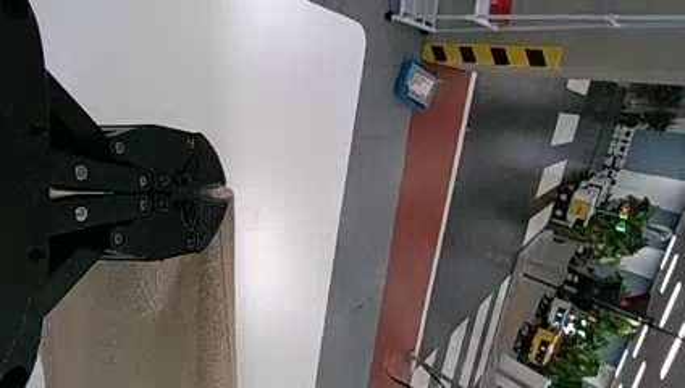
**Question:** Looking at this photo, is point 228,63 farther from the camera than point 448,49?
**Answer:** No

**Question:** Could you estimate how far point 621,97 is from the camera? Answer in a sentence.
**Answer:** From the viewpoint of this photo, point 621,97 is 11.28 metres away.

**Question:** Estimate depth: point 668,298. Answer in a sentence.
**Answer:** Relative to the camera, point 668,298 sits at a depth of 8.52 metres.

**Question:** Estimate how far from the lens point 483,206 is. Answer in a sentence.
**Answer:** In this image, the depth of point 483,206 is roughly 4.06 metres.

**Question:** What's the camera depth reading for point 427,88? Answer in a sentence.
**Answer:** The image puts point 427,88 at a depth of 2.16 metres.

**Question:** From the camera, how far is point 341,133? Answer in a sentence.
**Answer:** In camera coordinates, point 341,133 has a depth of 0.69 metres.

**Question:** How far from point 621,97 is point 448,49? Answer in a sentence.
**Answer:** Between point 448,49 and point 621,97, the distance is 12.65 metres.

